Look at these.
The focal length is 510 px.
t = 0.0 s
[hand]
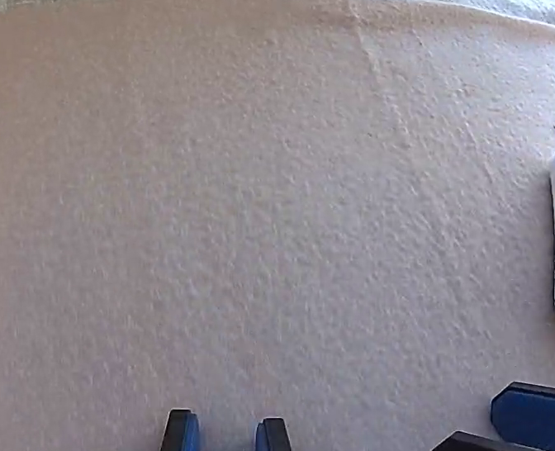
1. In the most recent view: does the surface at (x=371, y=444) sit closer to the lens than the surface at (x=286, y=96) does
Yes
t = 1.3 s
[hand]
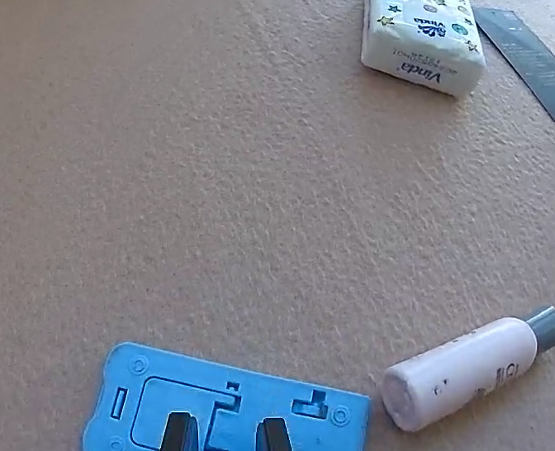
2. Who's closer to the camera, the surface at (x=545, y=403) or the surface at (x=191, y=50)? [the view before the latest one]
The surface at (x=545, y=403).
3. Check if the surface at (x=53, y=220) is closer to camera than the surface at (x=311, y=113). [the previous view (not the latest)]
Yes
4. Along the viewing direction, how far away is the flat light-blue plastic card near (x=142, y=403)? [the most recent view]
It's 0.132 meters away.
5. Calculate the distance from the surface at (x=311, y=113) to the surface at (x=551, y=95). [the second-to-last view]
They're about 0.140 meters apart.
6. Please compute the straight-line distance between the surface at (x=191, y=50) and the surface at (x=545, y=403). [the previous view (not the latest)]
About 0.167 meters apart.
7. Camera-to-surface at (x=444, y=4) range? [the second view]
Its depth is about 0.225 meters.
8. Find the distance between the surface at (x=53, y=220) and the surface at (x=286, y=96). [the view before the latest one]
Around 0.092 meters, point to point.
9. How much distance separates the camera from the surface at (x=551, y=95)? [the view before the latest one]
Its depth is about 0.229 meters.
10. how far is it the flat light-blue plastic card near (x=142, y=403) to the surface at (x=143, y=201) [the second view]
About 0.071 meters.
